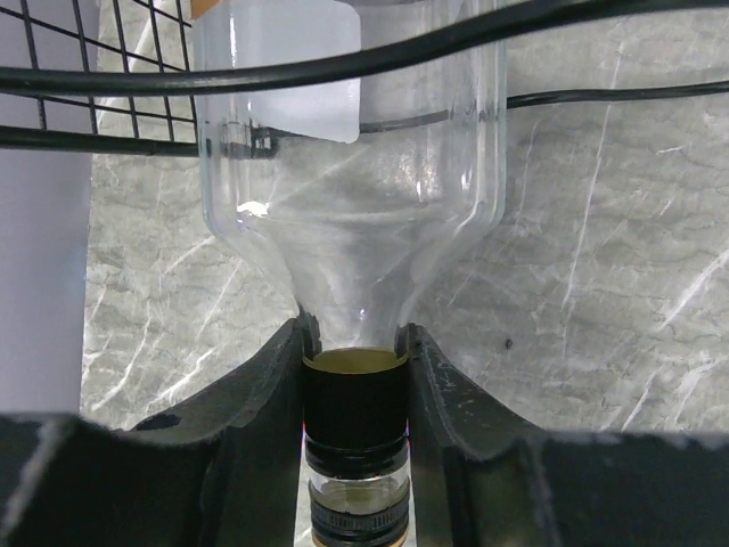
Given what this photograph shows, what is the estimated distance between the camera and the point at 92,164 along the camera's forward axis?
0.202 m

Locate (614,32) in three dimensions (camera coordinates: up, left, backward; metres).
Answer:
(0.077, -0.080, -0.154)

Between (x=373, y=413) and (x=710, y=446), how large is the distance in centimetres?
9.5

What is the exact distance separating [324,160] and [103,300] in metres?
0.141

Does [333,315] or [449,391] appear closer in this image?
[449,391]

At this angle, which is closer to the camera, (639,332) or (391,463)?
(391,463)

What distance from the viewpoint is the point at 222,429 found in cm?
7.0

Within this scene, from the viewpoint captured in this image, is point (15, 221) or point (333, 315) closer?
point (333, 315)

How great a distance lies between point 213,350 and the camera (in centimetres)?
20.7

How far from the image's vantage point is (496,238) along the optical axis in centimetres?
17.5

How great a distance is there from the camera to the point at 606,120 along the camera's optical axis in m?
0.160

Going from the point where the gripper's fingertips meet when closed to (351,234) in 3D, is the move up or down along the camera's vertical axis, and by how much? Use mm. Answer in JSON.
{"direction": "up", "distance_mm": 28}

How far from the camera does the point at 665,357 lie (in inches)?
6.76

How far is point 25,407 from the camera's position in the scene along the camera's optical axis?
0.746 ft

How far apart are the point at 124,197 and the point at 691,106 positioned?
20.9 centimetres

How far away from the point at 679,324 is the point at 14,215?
260mm

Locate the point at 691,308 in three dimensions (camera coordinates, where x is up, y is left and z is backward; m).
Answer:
(-0.012, -0.115, -0.167)

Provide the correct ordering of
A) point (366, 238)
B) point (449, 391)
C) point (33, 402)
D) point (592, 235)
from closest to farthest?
point (449, 391), point (366, 238), point (592, 235), point (33, 402)

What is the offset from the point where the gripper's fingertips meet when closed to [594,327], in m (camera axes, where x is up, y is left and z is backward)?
(-0.001, -0.084, -0.025)

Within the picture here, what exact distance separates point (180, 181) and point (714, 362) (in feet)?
0.687

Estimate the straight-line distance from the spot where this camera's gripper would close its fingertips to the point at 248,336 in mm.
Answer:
71

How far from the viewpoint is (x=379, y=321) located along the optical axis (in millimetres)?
127

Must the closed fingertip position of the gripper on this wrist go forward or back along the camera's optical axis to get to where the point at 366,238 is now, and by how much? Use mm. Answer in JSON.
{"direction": "back", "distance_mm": 25}

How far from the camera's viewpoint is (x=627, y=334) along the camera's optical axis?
17.3 cm

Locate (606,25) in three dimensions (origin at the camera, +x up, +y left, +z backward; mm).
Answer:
(80, -78, -154)

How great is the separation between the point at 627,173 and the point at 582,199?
16 millimetres

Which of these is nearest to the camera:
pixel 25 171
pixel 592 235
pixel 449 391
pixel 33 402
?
pixel 449 391
